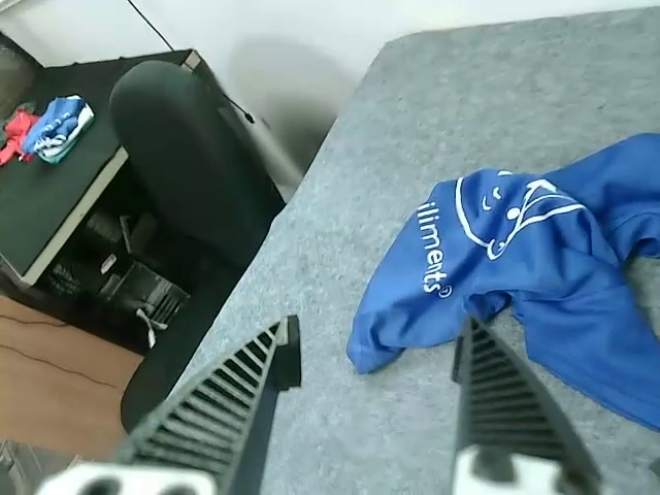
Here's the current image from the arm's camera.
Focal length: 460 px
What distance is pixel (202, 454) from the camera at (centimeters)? I'd say 8.3 centimeters.
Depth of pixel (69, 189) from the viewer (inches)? Close to 38.7 inches.
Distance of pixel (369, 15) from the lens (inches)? Maybe 25.6 inches.
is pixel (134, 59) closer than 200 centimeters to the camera Yes
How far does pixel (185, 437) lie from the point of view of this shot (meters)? Maybe 0.086 meters.
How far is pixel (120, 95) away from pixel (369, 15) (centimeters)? roughly 37.0 centimeters
